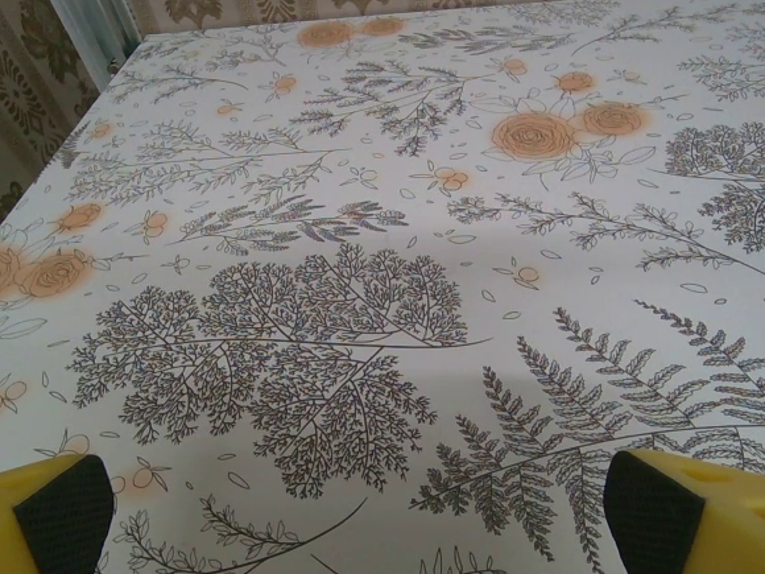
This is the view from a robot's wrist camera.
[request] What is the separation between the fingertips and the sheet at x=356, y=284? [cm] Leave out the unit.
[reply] 12.4
